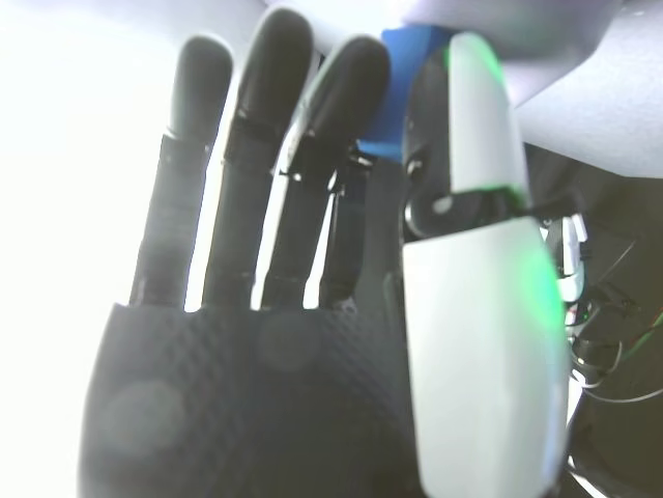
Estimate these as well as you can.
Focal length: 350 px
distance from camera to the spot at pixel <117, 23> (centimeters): 30.5
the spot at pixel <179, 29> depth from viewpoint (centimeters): 34.0
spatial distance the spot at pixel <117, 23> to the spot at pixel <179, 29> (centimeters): 5.7
